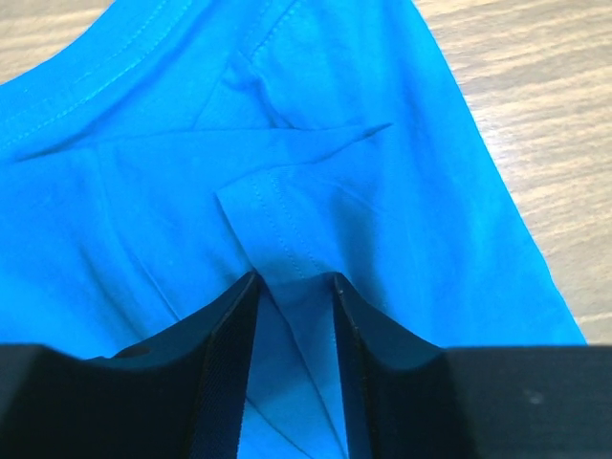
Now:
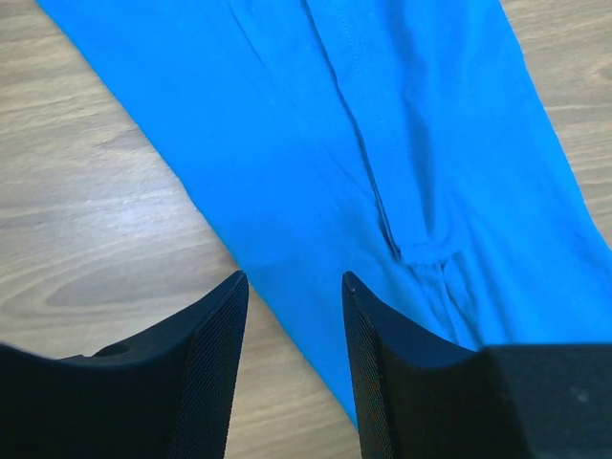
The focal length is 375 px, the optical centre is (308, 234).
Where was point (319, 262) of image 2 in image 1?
out of view
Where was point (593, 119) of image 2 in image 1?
out of view
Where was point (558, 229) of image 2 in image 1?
out of view
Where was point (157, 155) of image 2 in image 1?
hidden
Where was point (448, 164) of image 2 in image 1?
hidden
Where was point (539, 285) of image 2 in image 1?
out of view
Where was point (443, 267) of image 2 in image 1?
out of view
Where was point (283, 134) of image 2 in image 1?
hidden
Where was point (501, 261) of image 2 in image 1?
out of view
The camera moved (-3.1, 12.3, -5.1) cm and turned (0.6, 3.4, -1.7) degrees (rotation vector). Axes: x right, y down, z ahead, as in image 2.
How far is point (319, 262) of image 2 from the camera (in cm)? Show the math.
Match in image 1: out of view, so can't triangulate
Depth ≈ 21.6 cm
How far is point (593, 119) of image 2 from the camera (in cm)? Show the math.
Match in image 1: out of view, so can't triangulate
Depth ≈ 23.6 cm
